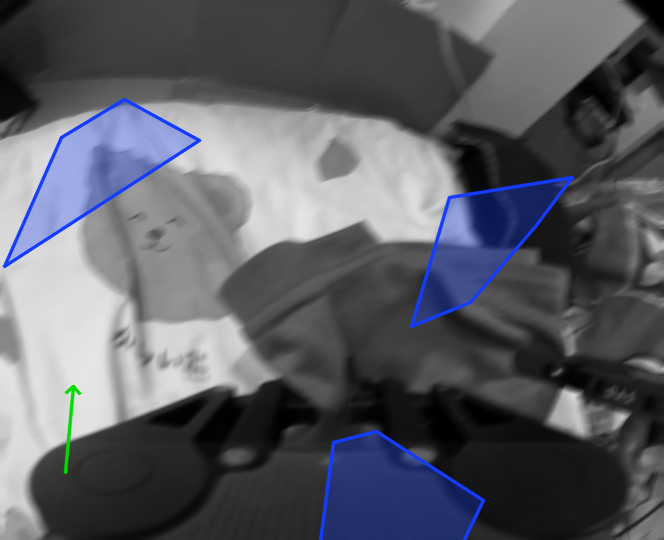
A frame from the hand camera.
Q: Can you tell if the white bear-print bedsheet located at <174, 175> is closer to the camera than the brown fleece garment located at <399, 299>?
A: No
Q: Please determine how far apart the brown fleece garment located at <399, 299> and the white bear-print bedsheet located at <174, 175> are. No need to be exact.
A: 261 millimeters
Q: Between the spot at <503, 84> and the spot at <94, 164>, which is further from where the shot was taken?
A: The spot at <503, 84>
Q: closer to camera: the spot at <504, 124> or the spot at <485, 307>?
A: The spot at <485, 307>
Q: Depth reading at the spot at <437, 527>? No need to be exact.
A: 40 millimeters
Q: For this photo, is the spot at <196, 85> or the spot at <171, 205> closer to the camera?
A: The spot at <171, 205>
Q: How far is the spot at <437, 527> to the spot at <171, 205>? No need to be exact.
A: 314 millimeters
